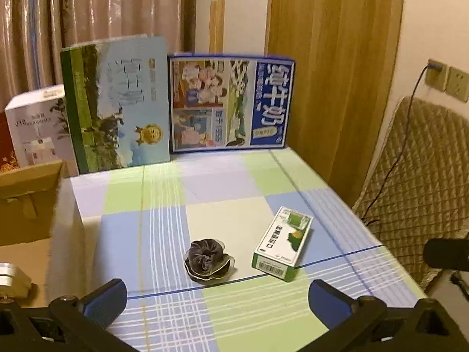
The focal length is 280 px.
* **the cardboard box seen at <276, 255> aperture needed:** 5.6 centimetres
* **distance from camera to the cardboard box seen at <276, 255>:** 35.4 centimetres
